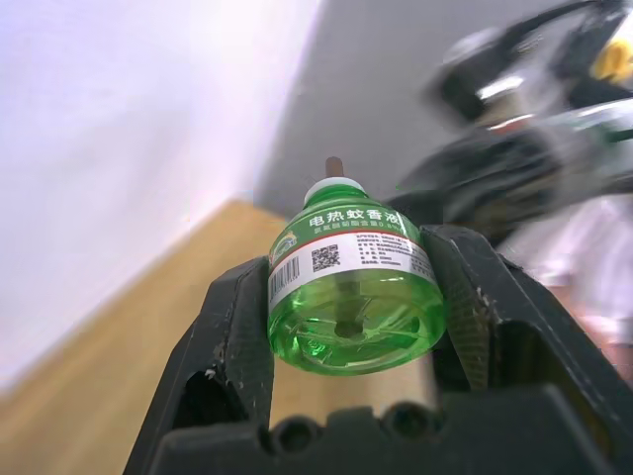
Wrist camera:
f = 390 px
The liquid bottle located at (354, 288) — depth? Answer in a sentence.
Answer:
The liquid bottle located at (354, 288) has a depth from the camera of 8.0cm.
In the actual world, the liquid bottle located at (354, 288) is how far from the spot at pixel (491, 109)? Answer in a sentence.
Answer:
Between the liquid bottle located at (354, 288) and the spot at pixel (491, 109), the distance is 17.9cm.
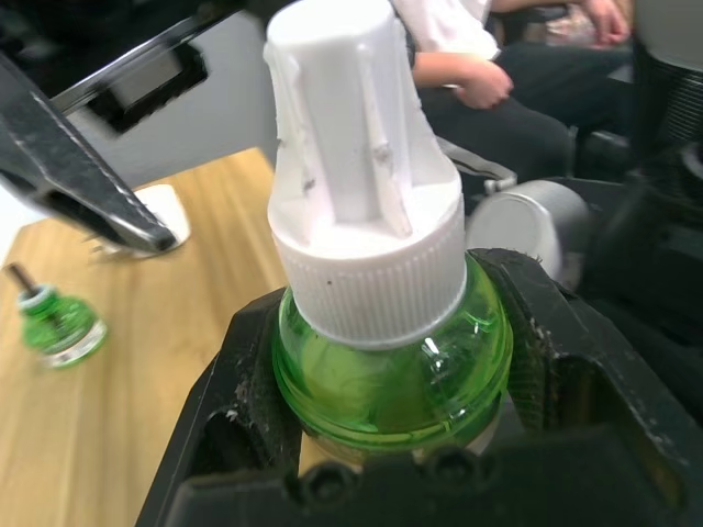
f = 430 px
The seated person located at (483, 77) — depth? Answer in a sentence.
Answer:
The seated person located at (483, 77) has a depth from the camera of 78.9cm.
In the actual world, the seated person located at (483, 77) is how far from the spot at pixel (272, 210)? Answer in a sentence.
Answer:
Between the seated person located at (483, 77) and the spot at pixel (272, 210), the distance is 83.6cm.
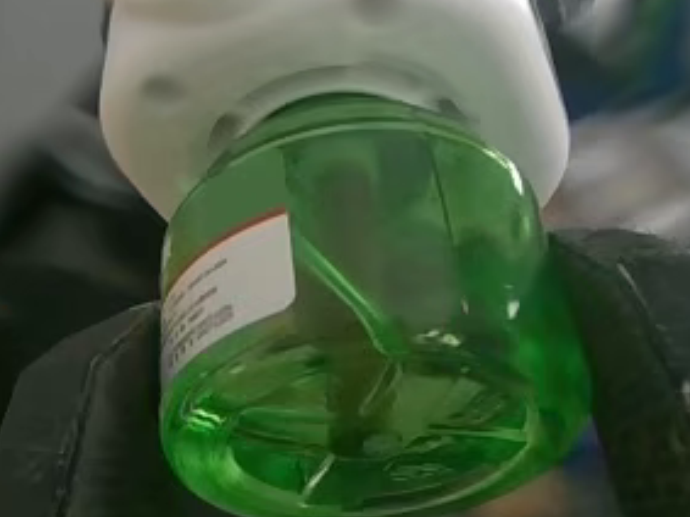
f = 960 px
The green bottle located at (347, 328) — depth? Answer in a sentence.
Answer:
The green bottle located at (347, 328) has a depth from the camera of 8.5cm.
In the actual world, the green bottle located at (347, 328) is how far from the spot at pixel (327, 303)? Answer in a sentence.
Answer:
Between the green bottle located at (347, 328) and the spot at pixel (327, 303), the distance is 0.3cm.
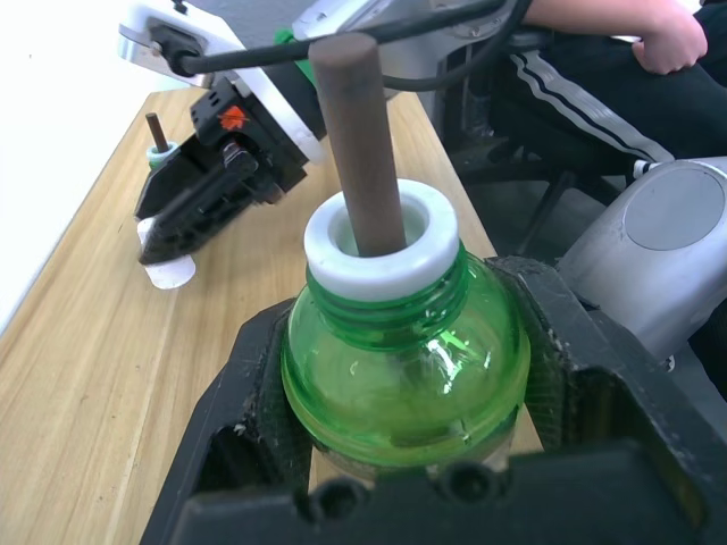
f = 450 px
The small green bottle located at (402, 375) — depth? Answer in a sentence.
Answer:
The small green bottle located at (402, 375) has a depth from the camera of 6.9cm.
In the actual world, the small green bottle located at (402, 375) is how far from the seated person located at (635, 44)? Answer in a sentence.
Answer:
Between the small green bottle located at (402, 375) and the seated person located at (635, 44), the distance is 84.0cm.
